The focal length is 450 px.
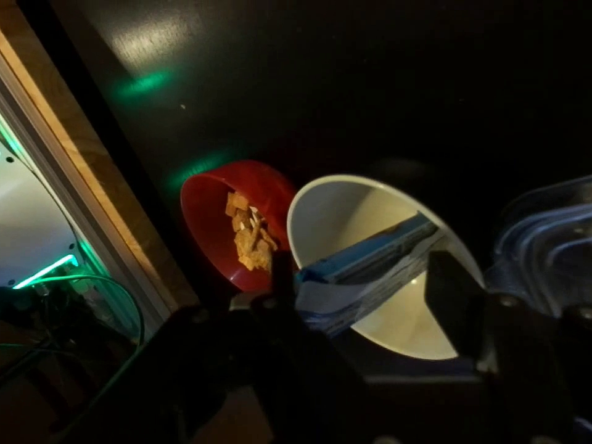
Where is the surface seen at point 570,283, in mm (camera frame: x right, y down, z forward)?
(103, 23, 173)

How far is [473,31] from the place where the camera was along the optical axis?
0.645ft

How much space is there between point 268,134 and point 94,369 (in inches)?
78.67

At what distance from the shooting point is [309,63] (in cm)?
26.1

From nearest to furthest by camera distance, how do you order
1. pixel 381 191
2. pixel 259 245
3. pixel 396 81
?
pixel 396 81 → pixel 381 191 → pixel 259 245

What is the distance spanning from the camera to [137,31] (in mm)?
351

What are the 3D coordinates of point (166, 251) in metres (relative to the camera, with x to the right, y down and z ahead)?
(-0.161, 0.037, 0.556)

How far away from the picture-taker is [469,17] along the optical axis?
0.194 metres

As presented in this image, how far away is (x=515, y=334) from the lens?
10.4 cm

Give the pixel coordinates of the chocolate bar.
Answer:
[368,253]

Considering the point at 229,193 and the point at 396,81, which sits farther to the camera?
the point at 229,193

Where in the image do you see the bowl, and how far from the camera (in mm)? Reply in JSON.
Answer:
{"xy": [337, 209], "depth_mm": 260}

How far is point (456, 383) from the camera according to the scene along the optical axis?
97 millimetres

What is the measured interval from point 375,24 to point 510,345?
0.174 meters

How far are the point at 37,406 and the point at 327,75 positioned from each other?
2141 millimetres

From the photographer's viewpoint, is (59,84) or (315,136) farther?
(59,84)

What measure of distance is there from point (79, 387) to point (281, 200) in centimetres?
202.0

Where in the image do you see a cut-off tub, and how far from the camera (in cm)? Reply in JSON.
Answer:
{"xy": [538, 237], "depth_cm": 16.2}

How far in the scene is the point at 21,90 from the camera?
0.480 metres

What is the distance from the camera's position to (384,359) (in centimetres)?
39.5
